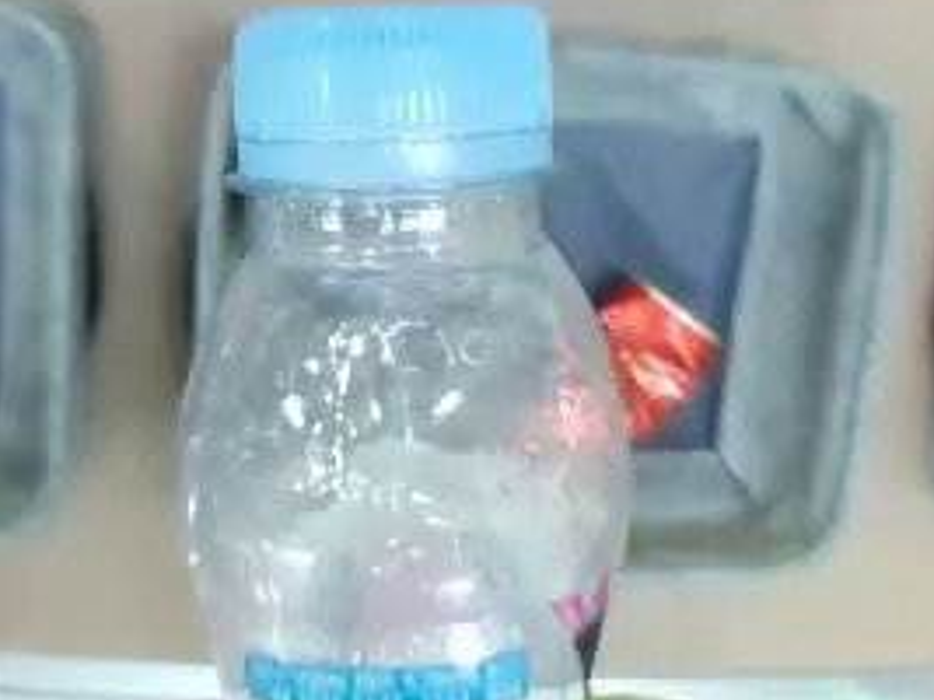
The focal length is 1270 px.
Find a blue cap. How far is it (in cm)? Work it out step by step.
Pixel: (397, 92)
Edge pixels: (389, 9), (394, 188)
Size in pixels = sqrt((394 - 389)**2 + (188 - 9)**2) = 179 px
Actual size ~ 1.5 cm
Distance from the camera = focal length * actual size / size in pixels = 1270 * 1.5 / 179 = 10.6 cm
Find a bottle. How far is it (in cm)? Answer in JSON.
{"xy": [407, 502], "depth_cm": 10.0}
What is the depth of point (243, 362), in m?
0.107
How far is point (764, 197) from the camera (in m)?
0.561
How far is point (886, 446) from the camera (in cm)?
60.0
